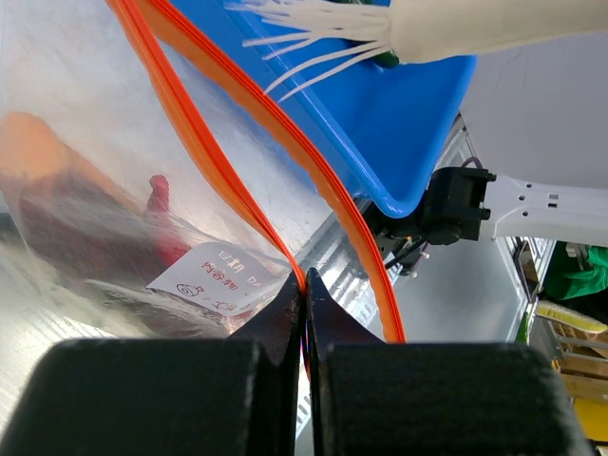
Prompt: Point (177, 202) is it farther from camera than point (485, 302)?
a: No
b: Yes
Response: a: No

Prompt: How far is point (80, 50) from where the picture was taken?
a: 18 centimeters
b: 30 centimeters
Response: b: 30 centimeters

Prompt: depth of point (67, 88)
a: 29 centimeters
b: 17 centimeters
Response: a: 29 centimeters

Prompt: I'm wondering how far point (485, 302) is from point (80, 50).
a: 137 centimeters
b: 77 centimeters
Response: b: 77 centimeters

